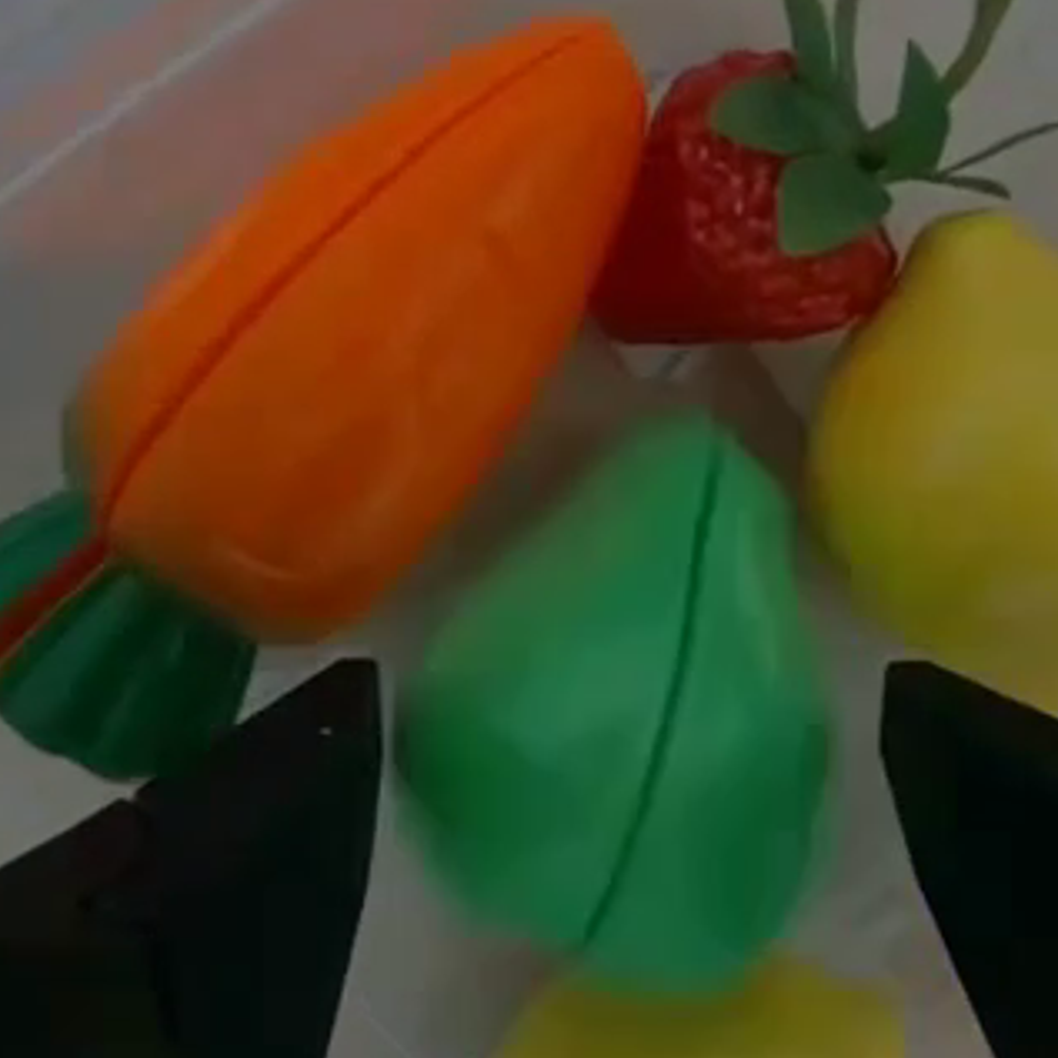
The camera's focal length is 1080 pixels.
Which direction, right or left, gets the orange carrot over to the green round fruit seen at (x=615, y=742)?
Options: left | right
right
Is the 31 mm opening of the gripper too small for the green round fruit seen at (x=615, y=742)?
Options: Yes | No
Yes
The orange carrot: which way does the red strawberry seen at (x=749, y=205) have to move to get there, right or left?
Options: left | right
left
Compared to the green round fruit seen at (x=615, y=742), which way vertically is the orange carrot in the image, down or up?
Options: up | down
up
Determine whether the green round fruit seen at (x=615, y=742) is down or up from the red strawberry seen at (x=749, y=205) in the image.
Options: down | up
down
